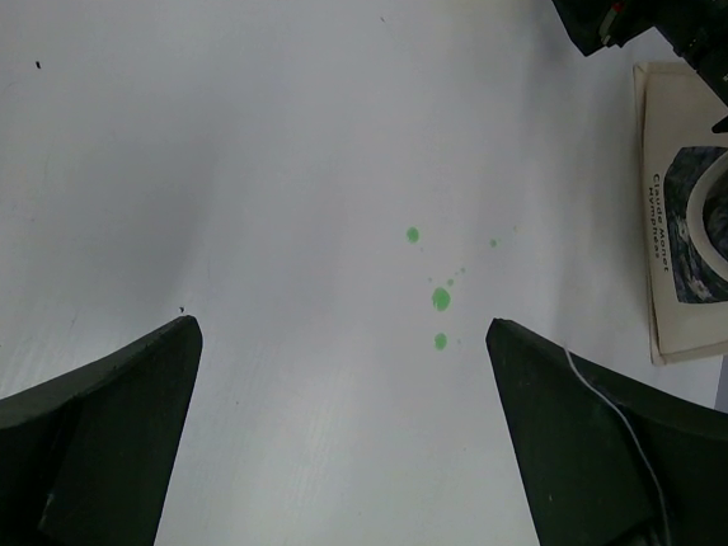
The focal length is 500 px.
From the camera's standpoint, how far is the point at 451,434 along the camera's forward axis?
41.9cm

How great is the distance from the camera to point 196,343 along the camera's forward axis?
148mm

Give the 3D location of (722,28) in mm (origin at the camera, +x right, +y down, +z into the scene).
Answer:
(243, -166, 336)

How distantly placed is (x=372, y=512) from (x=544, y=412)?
30.2cm

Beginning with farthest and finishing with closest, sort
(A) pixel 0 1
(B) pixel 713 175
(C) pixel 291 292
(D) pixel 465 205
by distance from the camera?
1. (B) pixel 713 175
2. (D) pixel 465 205
3. (C) pixel 291 292
4. (A) pixel 0 1

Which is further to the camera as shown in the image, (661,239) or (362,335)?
(661,239)

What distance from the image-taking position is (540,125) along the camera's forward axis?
1.575ft

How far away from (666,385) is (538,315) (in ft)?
0.93

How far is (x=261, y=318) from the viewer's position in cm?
32.0

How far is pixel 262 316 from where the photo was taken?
1.049ft

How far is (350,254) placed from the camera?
0.36 meters

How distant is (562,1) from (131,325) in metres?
0.42

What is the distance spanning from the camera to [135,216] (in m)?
0.28

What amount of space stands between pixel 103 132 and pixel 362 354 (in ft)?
0.72

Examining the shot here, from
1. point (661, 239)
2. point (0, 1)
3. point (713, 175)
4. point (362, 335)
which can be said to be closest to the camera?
point (0, 1)

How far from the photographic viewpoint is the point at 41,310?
0.25 m

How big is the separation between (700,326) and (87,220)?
61.7cm

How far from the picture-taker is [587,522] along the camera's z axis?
92 mm

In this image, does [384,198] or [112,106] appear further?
[384,198]

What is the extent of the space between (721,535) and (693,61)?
403 millimetres

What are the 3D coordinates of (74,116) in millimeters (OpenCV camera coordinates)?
(-154, -83, 257)

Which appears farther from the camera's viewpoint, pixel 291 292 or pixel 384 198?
pixel 384 198

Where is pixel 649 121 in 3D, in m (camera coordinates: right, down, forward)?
(0.329, -0.175, 0.570)
